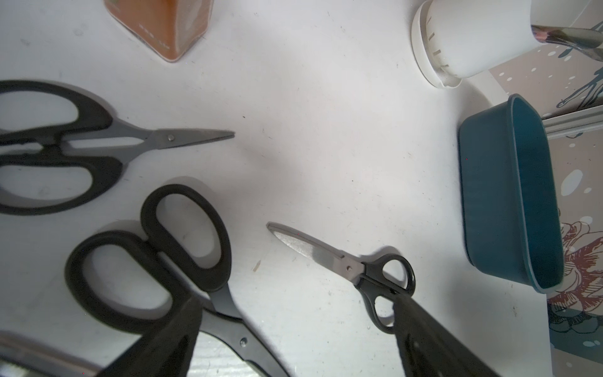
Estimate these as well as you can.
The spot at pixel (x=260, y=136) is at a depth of 16.3 centimetres.
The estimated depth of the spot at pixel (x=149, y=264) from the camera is 11.4 centimetres.
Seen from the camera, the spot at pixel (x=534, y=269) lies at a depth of 31.4 centimetres.
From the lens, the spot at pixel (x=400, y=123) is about 25.9 centimetres away.
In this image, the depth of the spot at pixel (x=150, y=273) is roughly 11.5 centimetres.
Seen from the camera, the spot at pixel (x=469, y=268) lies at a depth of 30.6 centimetres.
